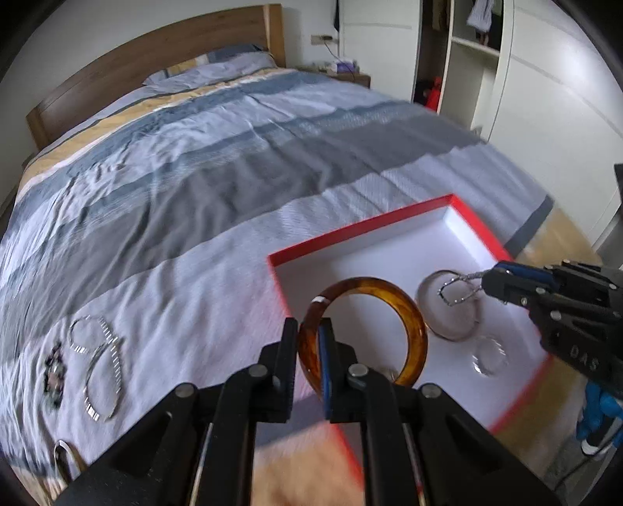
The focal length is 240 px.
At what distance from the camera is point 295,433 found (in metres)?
0.139

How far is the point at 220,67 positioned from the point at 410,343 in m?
1.441

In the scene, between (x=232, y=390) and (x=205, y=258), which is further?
(x=205, y=258)

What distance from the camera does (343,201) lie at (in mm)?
263

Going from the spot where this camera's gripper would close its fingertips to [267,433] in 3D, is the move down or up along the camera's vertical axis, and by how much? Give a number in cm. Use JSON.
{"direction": "down", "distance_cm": 8.8}

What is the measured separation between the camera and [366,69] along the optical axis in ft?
4.103

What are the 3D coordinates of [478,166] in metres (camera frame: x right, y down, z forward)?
(0.293, -0.166, 0.311)

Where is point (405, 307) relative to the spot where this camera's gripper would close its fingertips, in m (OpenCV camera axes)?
(0.058, -0.008, 0.001)

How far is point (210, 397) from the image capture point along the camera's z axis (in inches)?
2.67

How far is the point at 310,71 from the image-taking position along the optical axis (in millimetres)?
1292

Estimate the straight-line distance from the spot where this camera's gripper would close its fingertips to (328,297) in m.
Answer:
0.019

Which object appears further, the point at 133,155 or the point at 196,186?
the point at 133,155

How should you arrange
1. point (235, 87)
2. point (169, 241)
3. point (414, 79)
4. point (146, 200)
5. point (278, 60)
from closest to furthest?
point (169, 241)
point (146, 200)
point (235, 87)
point (414, 79)
point (278, 60)

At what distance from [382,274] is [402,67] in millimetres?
1523

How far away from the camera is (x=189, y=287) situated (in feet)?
0.696

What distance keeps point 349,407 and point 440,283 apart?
0.577 ft

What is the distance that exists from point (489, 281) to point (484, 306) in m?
0.081

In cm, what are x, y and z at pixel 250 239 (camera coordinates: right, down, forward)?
(-5.9, -2.4, 24.0)

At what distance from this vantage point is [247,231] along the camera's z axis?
24.7 cm

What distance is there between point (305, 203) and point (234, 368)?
0.610 feet

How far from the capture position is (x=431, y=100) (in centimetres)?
107.4

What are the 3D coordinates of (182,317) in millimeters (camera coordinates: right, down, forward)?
(-116, 50, 194)

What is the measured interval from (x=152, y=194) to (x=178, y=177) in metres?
0.050

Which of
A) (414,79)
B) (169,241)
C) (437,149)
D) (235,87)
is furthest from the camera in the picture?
(414,79)

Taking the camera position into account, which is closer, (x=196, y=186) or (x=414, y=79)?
(x=196, y=186)

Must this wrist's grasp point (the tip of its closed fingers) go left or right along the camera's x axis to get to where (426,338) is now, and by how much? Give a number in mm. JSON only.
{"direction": "right", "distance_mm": 70}

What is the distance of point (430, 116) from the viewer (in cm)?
44.6
